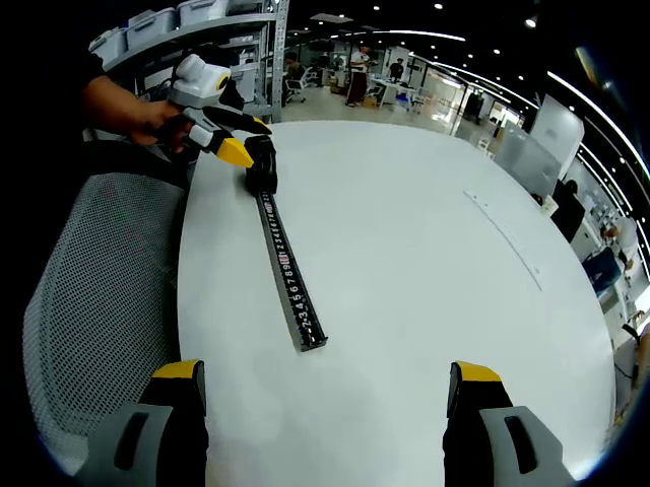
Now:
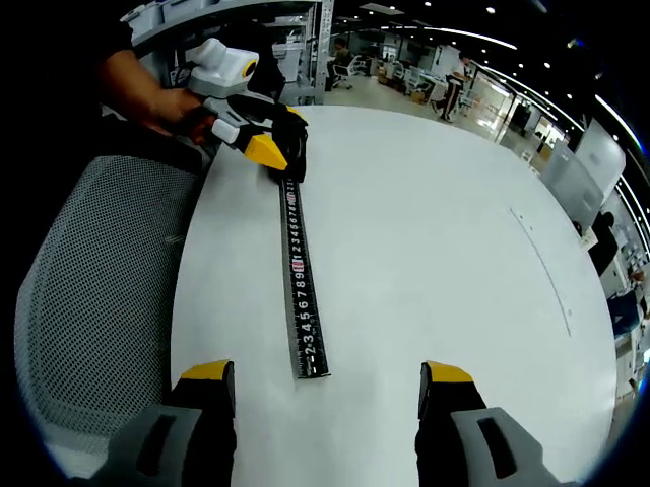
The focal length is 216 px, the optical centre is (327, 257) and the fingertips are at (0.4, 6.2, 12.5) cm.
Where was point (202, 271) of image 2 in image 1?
[200, 279]
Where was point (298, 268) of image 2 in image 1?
[284, 261]
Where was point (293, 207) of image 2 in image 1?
[271, 214]
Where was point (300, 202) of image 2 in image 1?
[276, 210]
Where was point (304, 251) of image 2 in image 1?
[287, 247]
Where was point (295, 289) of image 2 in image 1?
[285, 278]
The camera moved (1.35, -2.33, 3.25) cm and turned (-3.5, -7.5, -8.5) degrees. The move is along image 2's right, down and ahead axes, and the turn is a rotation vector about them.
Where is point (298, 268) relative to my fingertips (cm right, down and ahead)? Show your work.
Same point in image 1: (284, 261)
Lens distortion: small
Corrected for the turn = (284, 261) rotated by (3.5, 7.5, 8.5) degrees = (314, 244)
Disparity in y = 244 − 268 = -24 px
Pixels from centre = 244 − 257 = -13 px
Depth = (focal length × move down − pixels from centre × move ahead) ÷ disparity = (216 × (-2.33) − (-13) × 3.25) ÷ (-24) = (-503.28 − (-42.25)) ÷ (-24) = -461.03 ÷ (-24) = 19.2 cm
Right of the camera = (x − centre x) × depth ÷ focal length = (298 − 327) × 19.2 ÷ 216 = -2.6 cm
Down from the camera = (y − centre y) × depth ÷ focal length = (268 − 257) × 19.2 ÷ 216 = 1.0 cm
From the fingertips = (right, down, depth) − fingertips = (-2.6, 1.0, 19.2) − (0.4, 6.2, 12.5) = (-3.0, -5.2, 6.7) cm
Between the fingers? no
